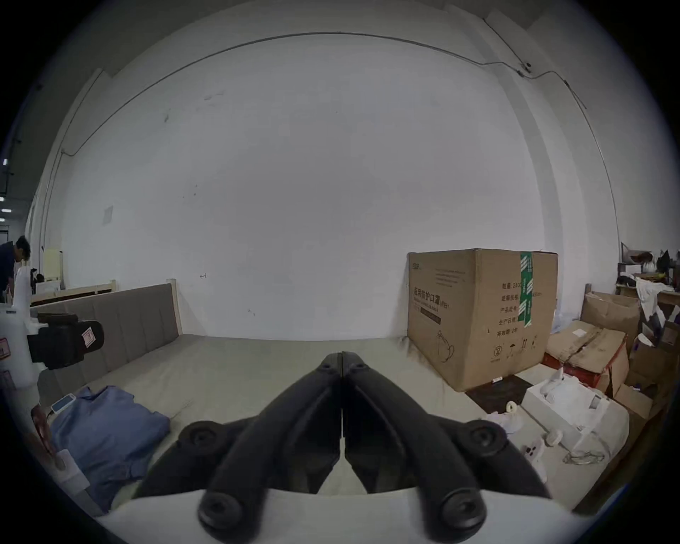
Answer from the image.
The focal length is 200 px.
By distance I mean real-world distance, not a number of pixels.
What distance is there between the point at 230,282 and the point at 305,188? 70.6 centimeters
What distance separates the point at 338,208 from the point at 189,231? 98.1 centimeters
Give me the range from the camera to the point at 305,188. 107.3 centimeters
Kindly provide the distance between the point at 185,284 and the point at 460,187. 192.4 centimeters
